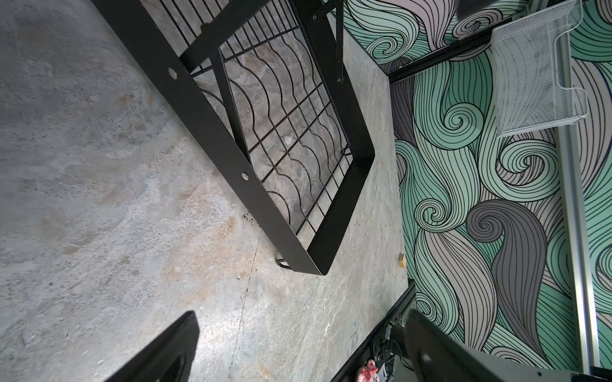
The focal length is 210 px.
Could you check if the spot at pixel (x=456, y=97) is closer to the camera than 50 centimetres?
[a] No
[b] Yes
a
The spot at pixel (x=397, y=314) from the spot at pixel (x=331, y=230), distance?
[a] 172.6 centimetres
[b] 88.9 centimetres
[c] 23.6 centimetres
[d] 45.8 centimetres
d
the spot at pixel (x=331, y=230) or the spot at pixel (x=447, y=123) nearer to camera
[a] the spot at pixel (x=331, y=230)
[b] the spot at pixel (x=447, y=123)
a
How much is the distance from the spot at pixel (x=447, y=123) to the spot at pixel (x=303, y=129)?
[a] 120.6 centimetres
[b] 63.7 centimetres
b
